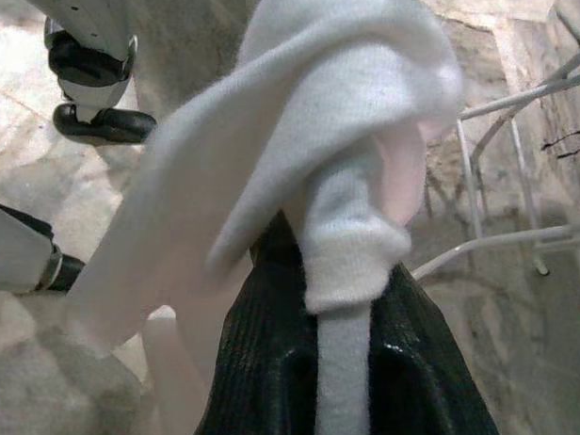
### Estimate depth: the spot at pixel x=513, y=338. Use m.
1.008 m

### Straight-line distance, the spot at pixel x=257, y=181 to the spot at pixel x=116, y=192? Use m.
0.736 m

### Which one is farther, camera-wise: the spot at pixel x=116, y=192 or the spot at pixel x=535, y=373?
The spot at pixel x=535, y=373

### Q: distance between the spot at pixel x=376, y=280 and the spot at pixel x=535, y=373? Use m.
1.206 m

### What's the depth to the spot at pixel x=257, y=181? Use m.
0.071 m

